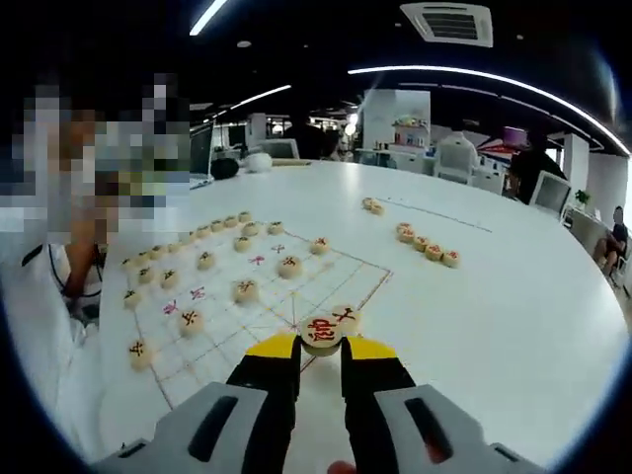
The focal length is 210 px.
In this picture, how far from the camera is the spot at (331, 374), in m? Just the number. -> 0.12
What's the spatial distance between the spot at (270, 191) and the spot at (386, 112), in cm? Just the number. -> 493
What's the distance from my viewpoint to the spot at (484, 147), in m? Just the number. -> 3.61
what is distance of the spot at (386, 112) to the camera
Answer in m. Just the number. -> 4.15
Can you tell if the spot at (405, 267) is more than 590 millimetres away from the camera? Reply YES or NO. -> NO
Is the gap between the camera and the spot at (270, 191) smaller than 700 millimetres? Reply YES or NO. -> YES
